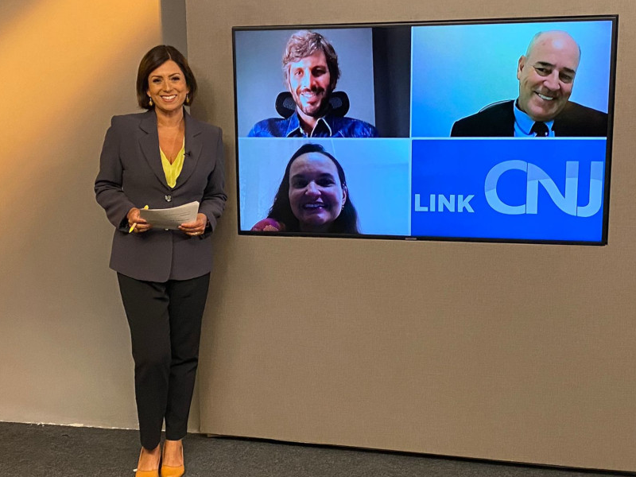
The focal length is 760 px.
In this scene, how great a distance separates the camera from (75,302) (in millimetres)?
3566

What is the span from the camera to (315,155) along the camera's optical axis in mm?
3121

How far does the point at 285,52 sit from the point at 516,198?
109 cm

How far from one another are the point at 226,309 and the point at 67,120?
1115 millimetres

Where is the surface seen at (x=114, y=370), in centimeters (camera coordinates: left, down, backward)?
(96, 62, -359)

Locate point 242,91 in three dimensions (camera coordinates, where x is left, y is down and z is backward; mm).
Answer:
(313, -608, -3147)

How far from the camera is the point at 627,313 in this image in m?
2.96

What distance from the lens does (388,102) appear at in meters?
3.00

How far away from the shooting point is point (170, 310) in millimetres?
3057

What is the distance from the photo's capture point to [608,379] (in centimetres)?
302

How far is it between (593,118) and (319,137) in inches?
41.6

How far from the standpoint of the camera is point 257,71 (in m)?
3.12

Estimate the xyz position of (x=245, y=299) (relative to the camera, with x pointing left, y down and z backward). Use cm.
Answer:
(31, 26, -330)

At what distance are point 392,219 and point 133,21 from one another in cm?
142

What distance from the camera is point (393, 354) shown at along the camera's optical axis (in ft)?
10.5

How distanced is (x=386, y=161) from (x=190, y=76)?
85 centimetres

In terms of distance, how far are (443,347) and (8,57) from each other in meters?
2.31

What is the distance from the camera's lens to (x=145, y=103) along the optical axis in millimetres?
3002
